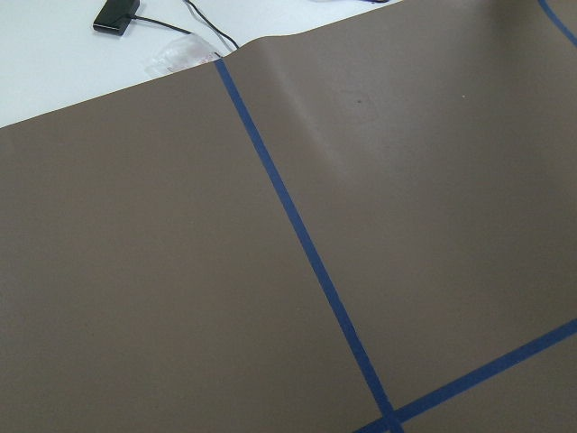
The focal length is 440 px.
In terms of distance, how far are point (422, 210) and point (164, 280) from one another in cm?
24.9

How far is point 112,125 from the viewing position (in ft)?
1.53

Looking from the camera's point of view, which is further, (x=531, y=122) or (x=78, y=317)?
(x=531, y=122)

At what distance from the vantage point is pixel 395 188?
1.443 feet

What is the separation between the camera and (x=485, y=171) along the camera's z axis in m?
0.45

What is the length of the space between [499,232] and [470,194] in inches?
1.83

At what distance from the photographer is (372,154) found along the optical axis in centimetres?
45.7

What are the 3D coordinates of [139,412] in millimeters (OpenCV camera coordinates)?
(-149, 155, 348)

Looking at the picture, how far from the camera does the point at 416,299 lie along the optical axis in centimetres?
39.2

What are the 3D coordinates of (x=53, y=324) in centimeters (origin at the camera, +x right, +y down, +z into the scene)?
(-23.4, 9.3, 37.6)

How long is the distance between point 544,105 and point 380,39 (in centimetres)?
20.2

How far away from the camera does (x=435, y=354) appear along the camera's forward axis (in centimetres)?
37.2

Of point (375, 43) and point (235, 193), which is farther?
point (375, 43)

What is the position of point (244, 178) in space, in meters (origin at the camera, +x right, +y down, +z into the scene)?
(-0.082, -0.038, 0.441)

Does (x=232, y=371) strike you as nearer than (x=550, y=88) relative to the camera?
Yes

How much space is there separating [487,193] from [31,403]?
441mm

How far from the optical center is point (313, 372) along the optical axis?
36.4cm

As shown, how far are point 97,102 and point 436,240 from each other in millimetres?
387

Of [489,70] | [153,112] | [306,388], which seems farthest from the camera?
[489,70]

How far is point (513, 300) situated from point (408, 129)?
20.2 cm

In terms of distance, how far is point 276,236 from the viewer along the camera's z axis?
1.361 feet

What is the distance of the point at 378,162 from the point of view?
0.45 meters

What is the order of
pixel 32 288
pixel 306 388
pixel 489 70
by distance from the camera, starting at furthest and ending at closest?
pixel 489 70
pixel 32 288
pixel 306 388
